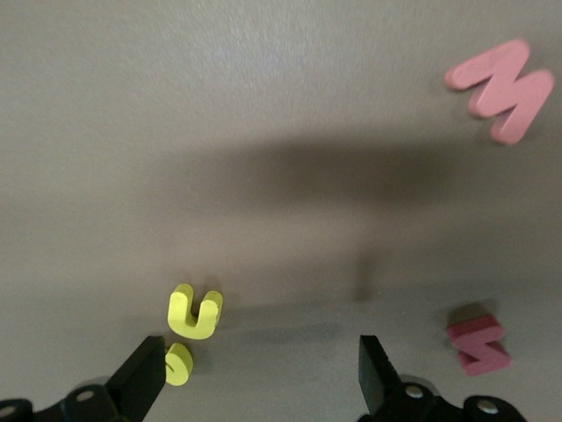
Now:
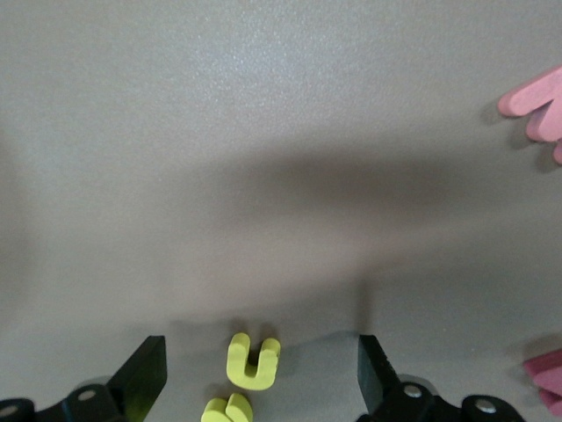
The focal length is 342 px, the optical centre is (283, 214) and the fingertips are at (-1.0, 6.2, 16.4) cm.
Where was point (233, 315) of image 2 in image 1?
[178, 265]
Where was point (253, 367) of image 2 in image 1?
[194, 317]
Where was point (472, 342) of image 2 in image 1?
[404, 306]
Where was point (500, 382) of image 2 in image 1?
[425, 345]
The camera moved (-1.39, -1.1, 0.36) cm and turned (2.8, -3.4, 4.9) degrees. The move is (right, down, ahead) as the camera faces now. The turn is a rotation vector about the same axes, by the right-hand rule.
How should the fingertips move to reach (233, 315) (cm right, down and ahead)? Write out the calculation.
In image 1: (178, 265)
Lens distortion: small
Without the rotation = (178, 265) rotated by (-2.8, 3.4, -4.9) degrees = (204, 289)
Disparity in x = 204 - 233 = -29 px
Pixels from centre = 204 - 283 = -79 px
Depth = (focal length · move right - pixels from centre · move ahead) / disparity = (342 · (-1.39) - (-79) · 0.36) / (-29) = (-475.38 - (-28.44)) / (-29) = -446.94 / (-29) = 15.4 cm
Right of the camera = (x - centre x) · depth / focal length = (233 - 283) · 15.4 / 342 = -2.3 cm
Down from the camera = (y - centre y) · depth / focal length = (315 - 214) · 15.4 / 342 = 4.5 cm
Offset = (right, down, depth) - fingertips = (-2.3, 4.5, 15.4) - (-1.0, 6.2, 16.4) = (-1.3, -1.7, -1.0) cm
Between the fingers? maybe
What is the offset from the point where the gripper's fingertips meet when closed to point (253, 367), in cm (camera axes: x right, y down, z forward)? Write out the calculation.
In image 1: (194, 317)
Lens distortion: small
Without the rotation = (194, 317) rotated by (-2.8, 3.4, -4.9) degrees = (224, 340)
Disparity in x = 224 - 253 = -29 px
Pixels from centre = 224 - 283 = -59 px
Depth = (focal length · move right - pixels from centre · move ahead) / disparity = (342 · (-1.39) - (-59) · 0.36) / (-29) = (-475.38 - (-21.24)) / (-29) = -454.14 / (-29) = 15.7 cm
Right of the camera = (x - centre x) · depth / focal length = (253 - 283) · 15.7 / 342 = -1.4 cm
Down from the camera = (y - centre y) · depth / focal length = (367 - 214) · 15.7 / 342 = 7.0 cm
Offset = (right, down, depth) - fingertips = (-1.4, 7.0, 15.7) - (-1.0, 6.2, 16.4) = (-0.4, 0.8, -0.7) cm
Between the fingers? yes
